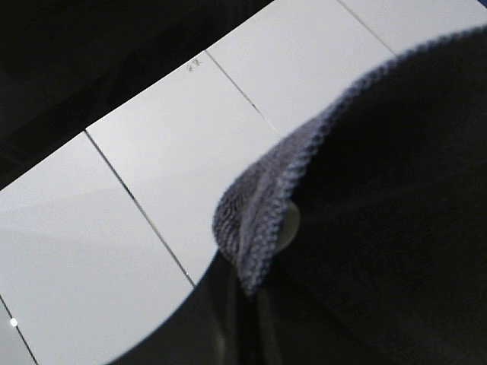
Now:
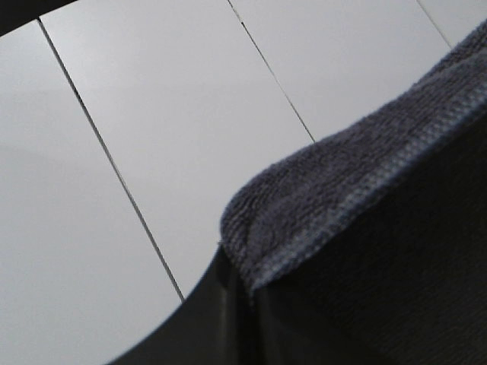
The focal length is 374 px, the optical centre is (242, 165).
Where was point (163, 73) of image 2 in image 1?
[194, 159]
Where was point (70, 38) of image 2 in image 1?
[113, 143]
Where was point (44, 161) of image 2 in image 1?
[107, 251]
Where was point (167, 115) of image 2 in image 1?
[202, 195]
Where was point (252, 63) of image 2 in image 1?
[266, 139]
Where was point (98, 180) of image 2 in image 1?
[153, 261]
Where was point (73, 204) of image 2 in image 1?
[136, 285]
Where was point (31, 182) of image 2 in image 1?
[99, 270]
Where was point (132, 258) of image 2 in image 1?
hidden
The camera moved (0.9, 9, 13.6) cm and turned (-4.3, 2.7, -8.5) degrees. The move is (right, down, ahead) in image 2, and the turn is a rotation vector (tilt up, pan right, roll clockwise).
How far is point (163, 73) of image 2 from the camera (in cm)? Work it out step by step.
Match in image 1: (194, 159)
Lens distortion: small
With the camera's turn undone = (194, 159) rotated by (4.3, -2.7, 8.5) degrees = (179, 122)
Disparity in y = 122 - 73 = 49 px
Pixels from centre = 122 - 165 = -43 px
Depth = (focal length * move down - pixels from centre * move ahead) / disparity = (374 * 9 - (-43) * 13.6) / 49 = (3366 - (-584.8)) / 49 = 3950.8 / 49 = 80.6 cm
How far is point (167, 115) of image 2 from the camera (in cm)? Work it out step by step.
Match in image 1: (202, 195)
Lens distortion: small
With the camera's turn undone = (202, 195) rotated by (4.3, -2.7, 8.5) degrees = (182, 159)
Disparity in y = 159 - 115 = 44 px
Pixels from centre = 159 - 165 = -6 px
Depth = (focal length * move down - pixels from centre * move ahead) / disparity = (374 * 9 - (-6) * 13.6) / 44 = (3366 - (-81.6)) / 44 = 3447.6 / 44 = 78.4 cm
